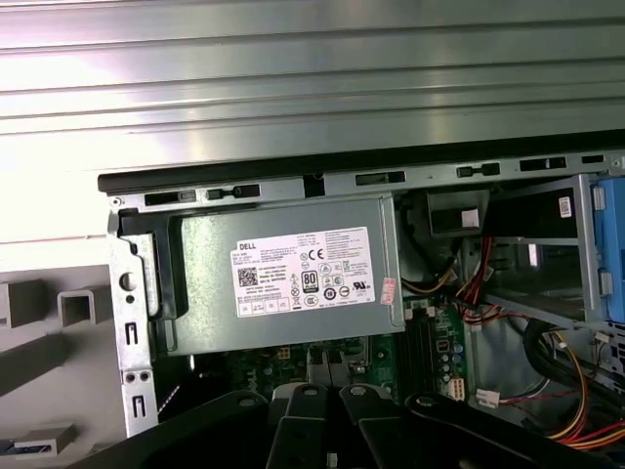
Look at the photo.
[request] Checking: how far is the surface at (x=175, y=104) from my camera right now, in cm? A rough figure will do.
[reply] 37
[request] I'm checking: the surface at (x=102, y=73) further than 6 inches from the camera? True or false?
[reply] true
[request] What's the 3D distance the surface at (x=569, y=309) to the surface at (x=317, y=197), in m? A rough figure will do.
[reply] 0.19
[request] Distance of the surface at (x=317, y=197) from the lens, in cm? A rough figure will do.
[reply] 21
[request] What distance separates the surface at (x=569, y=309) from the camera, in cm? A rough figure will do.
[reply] 26
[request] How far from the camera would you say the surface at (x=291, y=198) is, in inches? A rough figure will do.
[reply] 8
